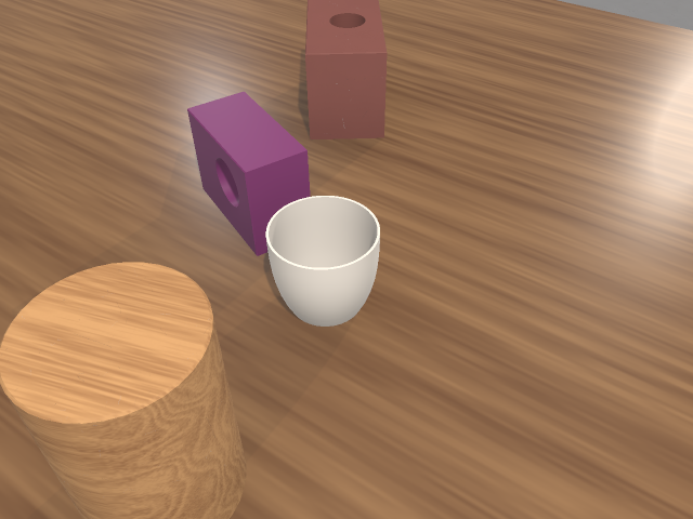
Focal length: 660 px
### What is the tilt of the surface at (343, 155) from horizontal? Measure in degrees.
0 degrees

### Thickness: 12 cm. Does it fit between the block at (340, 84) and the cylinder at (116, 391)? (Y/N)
Y

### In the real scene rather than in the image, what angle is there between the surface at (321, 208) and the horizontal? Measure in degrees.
89 degrees

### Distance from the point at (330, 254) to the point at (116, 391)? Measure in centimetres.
15 cm

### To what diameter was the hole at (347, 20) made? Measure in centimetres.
2 cm

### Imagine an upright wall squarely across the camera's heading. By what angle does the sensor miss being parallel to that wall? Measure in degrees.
43 degrees

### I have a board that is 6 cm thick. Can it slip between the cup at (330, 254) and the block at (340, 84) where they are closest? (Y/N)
Y

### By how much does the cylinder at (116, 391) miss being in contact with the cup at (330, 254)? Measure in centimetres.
5 cm

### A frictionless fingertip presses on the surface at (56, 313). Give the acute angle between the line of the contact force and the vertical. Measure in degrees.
0 degrees

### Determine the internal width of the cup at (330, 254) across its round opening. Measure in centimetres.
4 cm

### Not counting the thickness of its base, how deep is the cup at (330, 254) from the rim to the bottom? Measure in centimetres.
4 cm

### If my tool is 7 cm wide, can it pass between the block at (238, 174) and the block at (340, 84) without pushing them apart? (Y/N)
N

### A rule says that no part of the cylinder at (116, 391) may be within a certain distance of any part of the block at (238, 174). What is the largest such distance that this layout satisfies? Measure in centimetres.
9 cm

